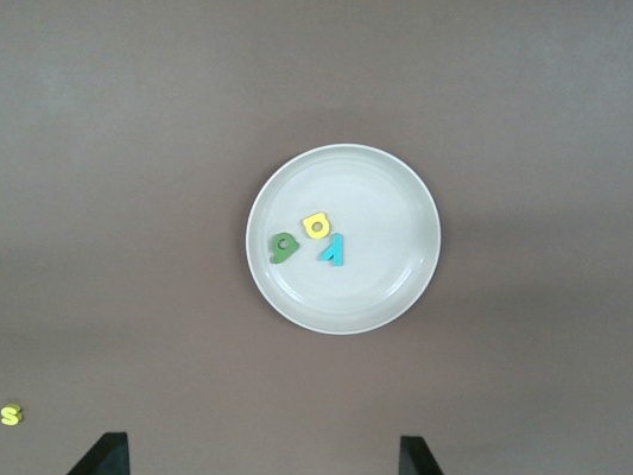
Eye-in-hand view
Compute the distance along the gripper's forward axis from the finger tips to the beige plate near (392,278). 336 millimetres
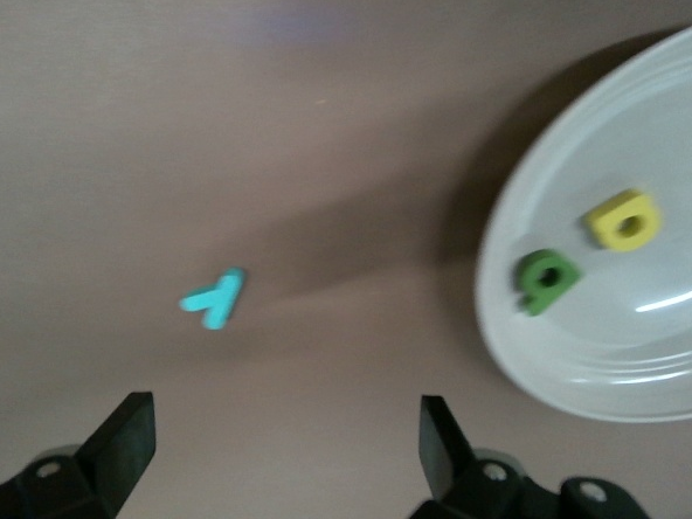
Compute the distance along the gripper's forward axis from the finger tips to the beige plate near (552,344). 68 millimetres
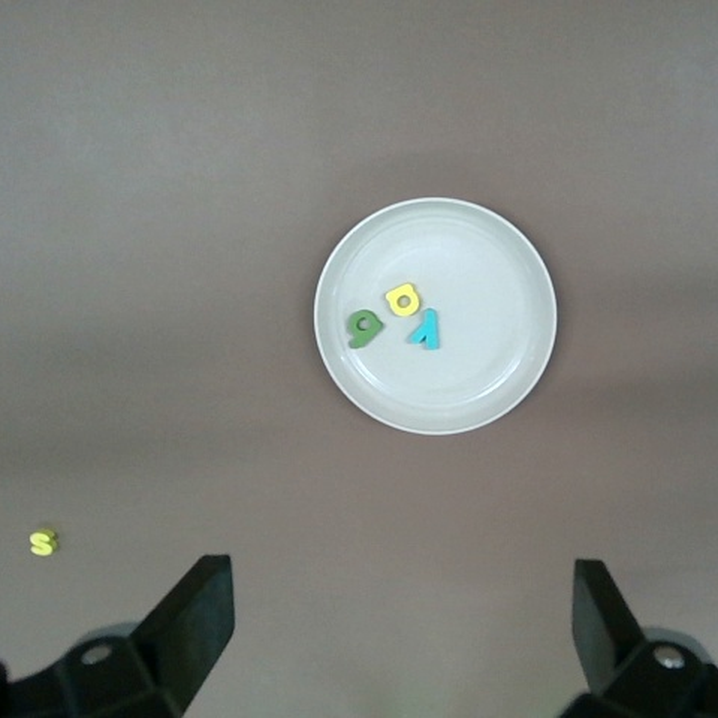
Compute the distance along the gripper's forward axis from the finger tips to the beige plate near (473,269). 331 millimetres
